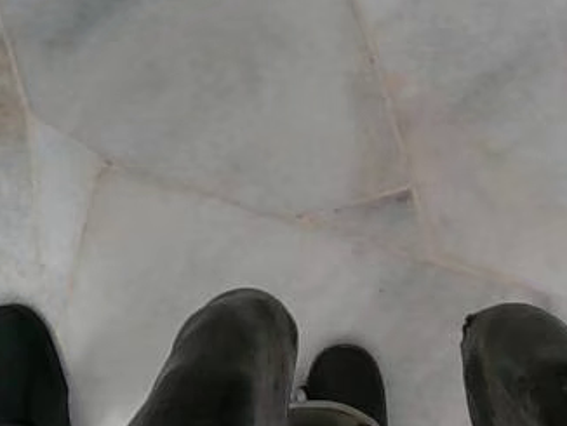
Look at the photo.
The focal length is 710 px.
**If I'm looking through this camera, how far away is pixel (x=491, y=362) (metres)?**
0.084 metres

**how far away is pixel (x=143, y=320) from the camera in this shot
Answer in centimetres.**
66.3 centimetres

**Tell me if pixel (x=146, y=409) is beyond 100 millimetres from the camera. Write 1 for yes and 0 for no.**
0

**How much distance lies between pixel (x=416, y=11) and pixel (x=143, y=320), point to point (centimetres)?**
37.7 centimetres

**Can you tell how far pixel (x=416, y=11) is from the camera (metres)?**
0.647 metres

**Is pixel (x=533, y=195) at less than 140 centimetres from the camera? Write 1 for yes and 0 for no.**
1

